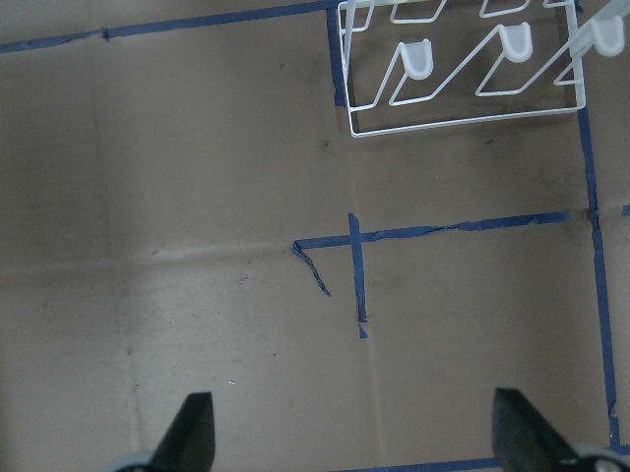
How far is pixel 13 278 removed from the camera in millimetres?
479

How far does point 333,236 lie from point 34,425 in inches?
14.68

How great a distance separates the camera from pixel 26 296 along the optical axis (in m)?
0.479

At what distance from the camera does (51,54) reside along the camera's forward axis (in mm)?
474

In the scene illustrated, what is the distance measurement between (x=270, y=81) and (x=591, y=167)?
334 millimetres

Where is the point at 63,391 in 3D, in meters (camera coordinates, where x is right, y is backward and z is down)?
(-0.266, -0.479, 0.164)

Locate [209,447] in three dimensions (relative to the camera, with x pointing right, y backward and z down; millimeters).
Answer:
(-33, -139, 65)

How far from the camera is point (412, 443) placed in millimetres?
466

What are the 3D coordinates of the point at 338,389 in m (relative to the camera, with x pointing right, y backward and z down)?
(0.022, -0.468, 0.158)

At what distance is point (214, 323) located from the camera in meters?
0.472

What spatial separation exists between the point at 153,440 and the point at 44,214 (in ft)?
0.856

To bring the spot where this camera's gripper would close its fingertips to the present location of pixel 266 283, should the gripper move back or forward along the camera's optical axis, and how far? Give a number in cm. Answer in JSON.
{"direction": "forward", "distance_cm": 30.9}

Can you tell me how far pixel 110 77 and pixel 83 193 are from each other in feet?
0.405

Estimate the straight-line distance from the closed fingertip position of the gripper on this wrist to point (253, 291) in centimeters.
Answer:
31.9

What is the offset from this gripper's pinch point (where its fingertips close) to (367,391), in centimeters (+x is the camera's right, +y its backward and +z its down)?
(4.0, -30.7, 10.2)

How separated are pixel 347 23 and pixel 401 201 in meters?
0.176

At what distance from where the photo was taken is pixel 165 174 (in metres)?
0.471

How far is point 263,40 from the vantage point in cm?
46.5

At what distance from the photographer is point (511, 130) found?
458 mm

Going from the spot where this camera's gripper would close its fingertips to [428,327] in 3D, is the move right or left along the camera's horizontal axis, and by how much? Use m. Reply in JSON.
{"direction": "right", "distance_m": 0.101}

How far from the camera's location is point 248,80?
1.531 ft

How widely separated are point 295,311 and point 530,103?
1.032 ft
